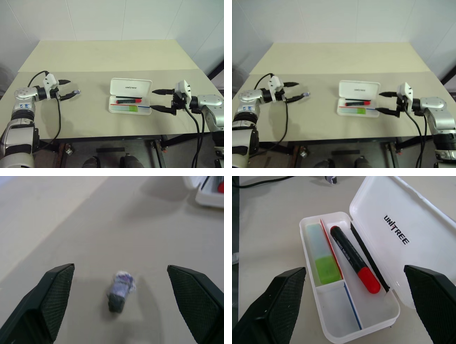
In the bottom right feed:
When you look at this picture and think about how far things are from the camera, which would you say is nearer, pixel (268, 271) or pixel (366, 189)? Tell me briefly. Looks like pixel (268, 271).
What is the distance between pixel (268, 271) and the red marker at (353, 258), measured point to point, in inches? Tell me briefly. Roughly 4.7 inches in a straight line.
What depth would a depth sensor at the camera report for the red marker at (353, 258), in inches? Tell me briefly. I'd estimate 8.1 inches.
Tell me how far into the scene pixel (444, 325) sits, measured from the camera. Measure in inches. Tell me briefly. That's 2.5 inches.
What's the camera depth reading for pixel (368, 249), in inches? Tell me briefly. 8.4 inches.
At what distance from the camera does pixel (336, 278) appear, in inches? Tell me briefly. The camera is 7.4 inches from pixel (336, 278).
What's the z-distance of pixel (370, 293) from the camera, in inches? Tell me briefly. It's about 7.5 inches away.
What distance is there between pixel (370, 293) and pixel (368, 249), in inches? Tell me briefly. I get 2.4 inches.
